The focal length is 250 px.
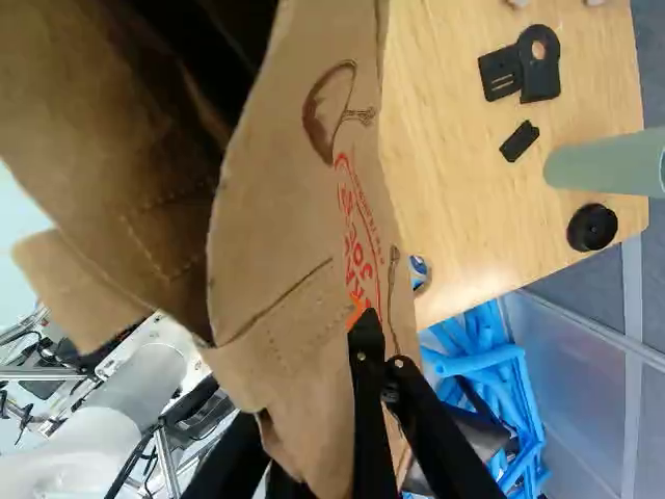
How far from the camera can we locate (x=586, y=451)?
98.8 cm

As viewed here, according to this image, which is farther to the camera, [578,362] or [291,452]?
[578,362]

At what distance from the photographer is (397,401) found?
12.2 centimetres

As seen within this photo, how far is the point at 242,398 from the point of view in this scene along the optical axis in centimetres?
6.6

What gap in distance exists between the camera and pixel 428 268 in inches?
16.87

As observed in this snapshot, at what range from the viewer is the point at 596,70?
384 millimetres

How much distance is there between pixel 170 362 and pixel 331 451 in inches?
23.70

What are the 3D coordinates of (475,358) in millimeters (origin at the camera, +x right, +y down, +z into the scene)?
(540, 402, 1000)

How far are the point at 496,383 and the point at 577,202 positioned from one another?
97.7 centimetres

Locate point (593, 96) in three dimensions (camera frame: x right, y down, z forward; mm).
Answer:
(418, -271, 395)

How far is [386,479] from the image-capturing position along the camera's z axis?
3.10 inches

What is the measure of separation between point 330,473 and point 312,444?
1.3cm

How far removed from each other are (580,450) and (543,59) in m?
1.506

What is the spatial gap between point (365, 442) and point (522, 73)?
51.7 centimetres

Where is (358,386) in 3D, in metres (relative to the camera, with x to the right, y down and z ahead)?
(0.008, 0.058, 0.112)

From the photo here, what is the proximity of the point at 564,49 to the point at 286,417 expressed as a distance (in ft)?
1.978

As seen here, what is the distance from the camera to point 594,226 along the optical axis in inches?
16.94

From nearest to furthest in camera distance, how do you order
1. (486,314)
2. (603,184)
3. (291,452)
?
(291,452) → (603,184) → (486,314)

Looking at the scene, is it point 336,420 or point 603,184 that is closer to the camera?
point 336,420

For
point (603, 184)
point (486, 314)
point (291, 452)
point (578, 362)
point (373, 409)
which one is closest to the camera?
point (291, 452)

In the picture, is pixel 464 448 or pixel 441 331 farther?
pixel 441 331

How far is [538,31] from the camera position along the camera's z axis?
355 millimetres

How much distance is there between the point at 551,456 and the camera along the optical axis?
1.300 metres
